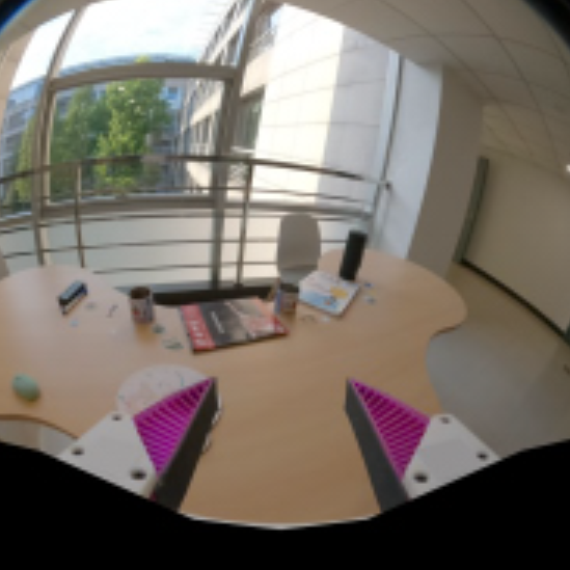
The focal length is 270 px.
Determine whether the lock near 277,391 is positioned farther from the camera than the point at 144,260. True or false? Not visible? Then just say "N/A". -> N/A
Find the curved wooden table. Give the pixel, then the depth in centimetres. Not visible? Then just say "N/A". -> 275,450, 44 centimeters
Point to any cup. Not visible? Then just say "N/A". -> 141,303
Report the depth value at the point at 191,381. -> 55 centimeters from the camera.
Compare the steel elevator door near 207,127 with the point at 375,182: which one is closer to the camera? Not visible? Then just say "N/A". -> N/A
